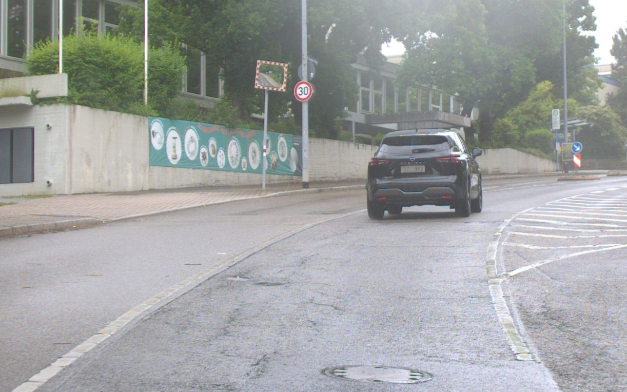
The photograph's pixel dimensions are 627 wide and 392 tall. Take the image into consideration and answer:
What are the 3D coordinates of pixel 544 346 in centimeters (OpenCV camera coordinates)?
(176, 113, 1271)

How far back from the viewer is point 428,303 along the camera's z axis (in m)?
15.5

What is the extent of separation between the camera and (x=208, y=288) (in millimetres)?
16959

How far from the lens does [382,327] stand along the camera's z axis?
13.5 meters

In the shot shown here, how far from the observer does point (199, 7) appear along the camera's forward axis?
56320 millimetres

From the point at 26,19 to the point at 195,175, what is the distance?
1201cm

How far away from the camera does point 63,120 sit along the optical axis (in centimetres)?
4552

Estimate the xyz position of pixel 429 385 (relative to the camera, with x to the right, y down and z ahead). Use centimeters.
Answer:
(74, 120, 1067)

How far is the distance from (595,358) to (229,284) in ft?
20.8

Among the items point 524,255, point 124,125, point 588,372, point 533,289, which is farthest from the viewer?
point 124,125

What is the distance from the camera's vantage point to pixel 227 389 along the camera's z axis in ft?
33.7

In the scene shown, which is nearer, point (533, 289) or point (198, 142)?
point (533, 289)

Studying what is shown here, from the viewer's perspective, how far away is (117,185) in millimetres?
46754

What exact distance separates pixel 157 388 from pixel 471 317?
4.83 metres

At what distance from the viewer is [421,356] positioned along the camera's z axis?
12.0m

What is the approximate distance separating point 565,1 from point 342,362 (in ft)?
227

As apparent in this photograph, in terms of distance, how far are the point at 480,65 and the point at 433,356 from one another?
66.8 meters

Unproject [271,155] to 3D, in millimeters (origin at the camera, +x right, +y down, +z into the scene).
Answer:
(-1404, -1344, 55991)

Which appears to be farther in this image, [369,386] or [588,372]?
[588,372]

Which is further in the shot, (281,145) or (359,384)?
(281,145)

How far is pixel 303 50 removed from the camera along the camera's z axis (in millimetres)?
56680

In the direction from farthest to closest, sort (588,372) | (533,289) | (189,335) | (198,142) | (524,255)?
(198,142)
(524,255)
(533,289)
(189,335)
(588,372)

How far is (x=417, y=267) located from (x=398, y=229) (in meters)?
7.51
